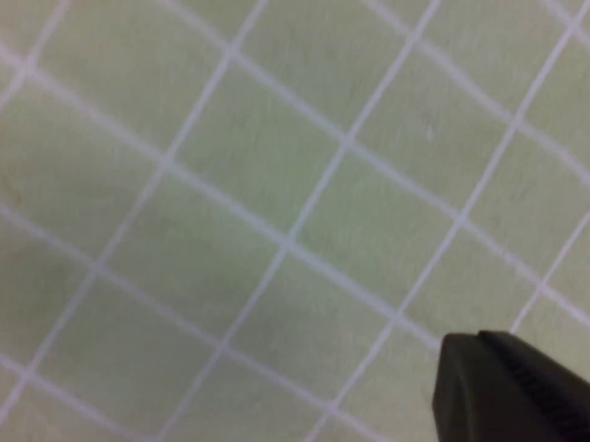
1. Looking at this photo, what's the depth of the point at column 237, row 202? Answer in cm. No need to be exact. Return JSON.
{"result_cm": 18}
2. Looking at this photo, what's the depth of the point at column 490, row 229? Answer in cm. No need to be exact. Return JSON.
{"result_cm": 20}
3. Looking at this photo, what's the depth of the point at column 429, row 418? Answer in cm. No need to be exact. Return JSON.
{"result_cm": 21}
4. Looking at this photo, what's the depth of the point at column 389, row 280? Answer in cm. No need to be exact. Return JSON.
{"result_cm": 20}
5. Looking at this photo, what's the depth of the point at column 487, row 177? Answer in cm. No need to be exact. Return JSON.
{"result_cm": 20}
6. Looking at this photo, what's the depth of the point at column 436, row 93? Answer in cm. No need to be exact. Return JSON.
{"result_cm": 19}
